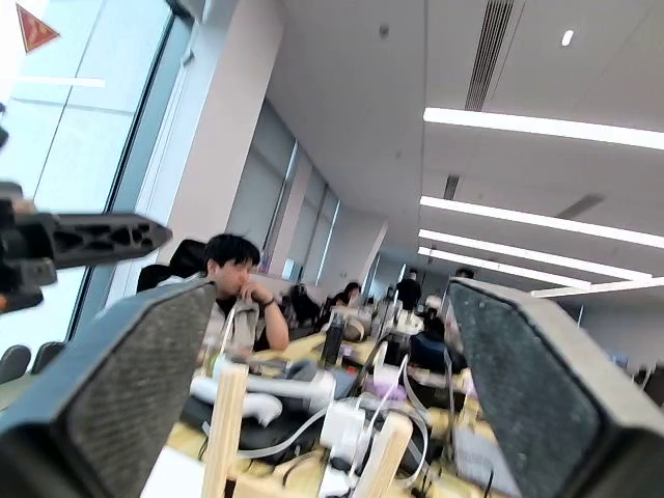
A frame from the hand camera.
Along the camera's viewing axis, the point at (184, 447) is 0.555 metres out.
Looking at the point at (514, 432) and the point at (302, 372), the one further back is the point at (302, 372).
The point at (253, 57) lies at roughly 1.923 metres from the camera.
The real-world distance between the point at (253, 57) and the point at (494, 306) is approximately 2.315 metres.
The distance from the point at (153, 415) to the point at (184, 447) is 0.604 metres.
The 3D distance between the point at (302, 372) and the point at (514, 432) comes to 0.720 metres.
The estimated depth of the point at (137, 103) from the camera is 1.702 metres.
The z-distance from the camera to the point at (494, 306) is 0.075 metres.
